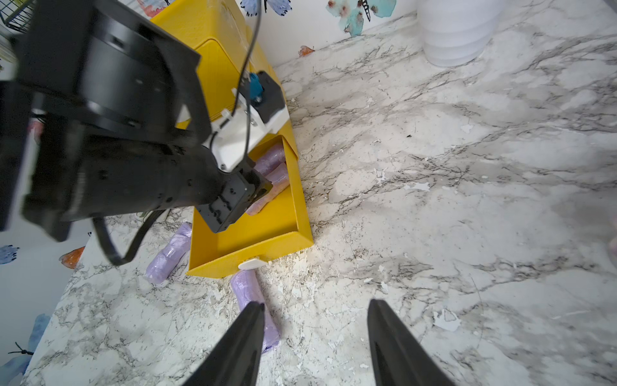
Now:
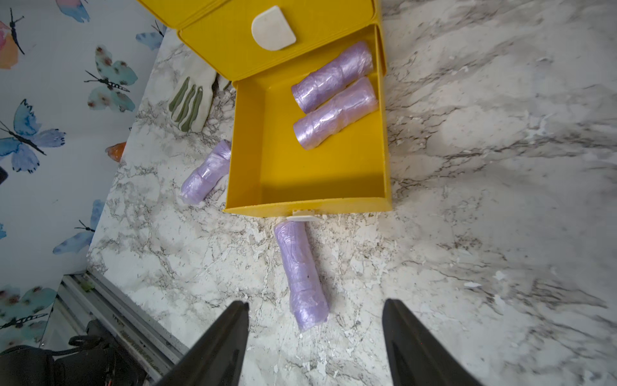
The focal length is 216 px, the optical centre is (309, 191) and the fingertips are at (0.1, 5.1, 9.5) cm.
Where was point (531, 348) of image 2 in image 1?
[406, 310]
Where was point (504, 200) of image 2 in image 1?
[374, 221]
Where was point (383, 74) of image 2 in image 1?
[297, 159]
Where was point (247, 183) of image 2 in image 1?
[206, 251]
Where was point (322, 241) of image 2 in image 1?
[270, 282]
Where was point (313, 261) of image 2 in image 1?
[263, 299]
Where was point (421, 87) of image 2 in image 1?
[320, 163]
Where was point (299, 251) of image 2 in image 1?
[251, 291]
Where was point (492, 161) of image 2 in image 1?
[364, 199]
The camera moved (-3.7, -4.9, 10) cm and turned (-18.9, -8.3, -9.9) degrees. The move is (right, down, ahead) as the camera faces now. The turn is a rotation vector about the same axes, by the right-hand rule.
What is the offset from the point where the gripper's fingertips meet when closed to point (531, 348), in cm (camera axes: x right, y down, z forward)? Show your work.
Match in image 1: (406, 310)
Lens distortion: small
Corrected for the turn = (406, 310) rotated by (18.9, 8.3, 9.9) degrees = (416, 250)
Parallax in x = 416 − 531 = -115 px
Pixels from centre = 416 − 309 = 107 px
Depth = (focal length × move right − pixels from centre × move ahead) ÷ parallax = (216 × (-3.7) − 107 × 10) ÷ (-115) = (-799.2 − 1070) ÷ (-115) = -1869.2 ÷ (-115) = 16.3 cm
Right of the camera ≈ 16.8 cm
Down from the camera ≈ 11.1 cm
From the fingertips = (right, down, depth) − fingertips = (16.8, 11.1, 16.3) − (0.1, 5.1, 9.5) = (16.7, 6.0, 6.8) cm
Would the fingertips close on that exact spot? no
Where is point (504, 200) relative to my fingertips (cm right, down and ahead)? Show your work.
Match in image 1: (374, 221)
Lens distortion: small
Corrected for the turn = (374, 221) rotated by (18.9, 8.3, 9.9) degrees = (410, 163)
Parallax in x = 410 − 504 = -94 px
Pixels from centre = 410 − 309 = 101 px
Depth = (focal length × move right − pixels from centre × move ahead) ÷ parallax = (216 × (-3.7) − 101 × 10) ÷ (-94) = (-799.2 − 1010) ÷ (-94) = -1809.2 ÷ (-94) = 19.2 cm
Right of the camera = (x − centre x) × depth ÷ focal length = (504 − 309) × 19.2 ÷ 216 = 17.3 cm
Down from the camera = (y − centre y) × depth ÷ focal length = (200 − 191) × 19.2 ÷ 216 = 0.8 cm
From the fingertips = (right, down, depth) − fingertips = (17.3, 0.8, 19.2) − (0.1, 5.1, 9.5) = (17.2, -4.3, 9.7) cm
Would the fingertips close on that exact spot? no
